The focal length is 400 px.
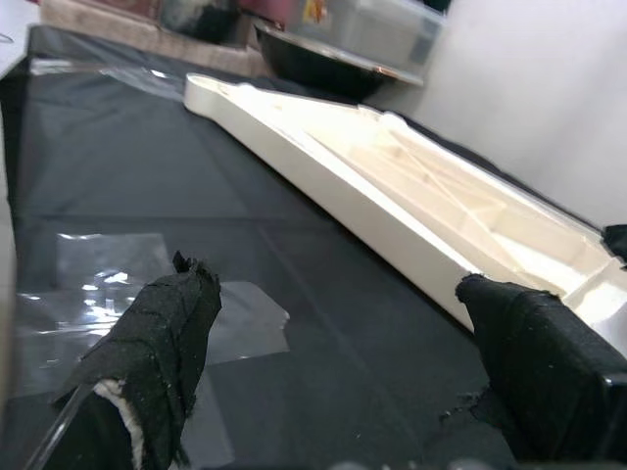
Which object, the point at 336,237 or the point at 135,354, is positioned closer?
the point at 135,354

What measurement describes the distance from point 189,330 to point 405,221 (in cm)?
19.0

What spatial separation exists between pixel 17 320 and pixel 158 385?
0.116 m

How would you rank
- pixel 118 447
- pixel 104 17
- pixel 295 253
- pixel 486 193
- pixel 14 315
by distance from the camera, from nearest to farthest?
1. pixel 118 447
2. pixel 14 315
3. pixel 295 253
4. pixel 486 193
5. pixel 104 17

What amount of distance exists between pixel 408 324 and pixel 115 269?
0.159 metres

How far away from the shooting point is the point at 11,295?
157 millimetres

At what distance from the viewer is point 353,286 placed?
0.814 feet

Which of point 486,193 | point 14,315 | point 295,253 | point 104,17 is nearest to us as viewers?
point 14,315

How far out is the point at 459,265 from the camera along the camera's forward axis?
226 mm

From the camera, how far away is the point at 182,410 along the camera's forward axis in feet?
0.249

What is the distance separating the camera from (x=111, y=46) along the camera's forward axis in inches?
22.32

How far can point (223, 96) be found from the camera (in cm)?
40.5

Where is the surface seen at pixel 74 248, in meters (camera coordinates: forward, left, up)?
(0.192, 0.118, -0.007)

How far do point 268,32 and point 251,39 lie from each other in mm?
230

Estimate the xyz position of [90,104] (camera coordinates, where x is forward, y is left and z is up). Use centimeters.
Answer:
(35.3, 20.3, 11.6)

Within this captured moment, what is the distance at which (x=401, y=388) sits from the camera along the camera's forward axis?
18.6 cm

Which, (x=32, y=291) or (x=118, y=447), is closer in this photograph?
(x=118, y=447)

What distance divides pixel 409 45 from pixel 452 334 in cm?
77.1

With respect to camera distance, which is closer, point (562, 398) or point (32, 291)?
point (562, 398)

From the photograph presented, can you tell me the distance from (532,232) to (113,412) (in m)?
0.373

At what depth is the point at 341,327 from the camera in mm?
209

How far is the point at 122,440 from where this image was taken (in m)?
0.061

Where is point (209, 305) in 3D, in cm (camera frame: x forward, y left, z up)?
(9.3, 2.6, -1.7)
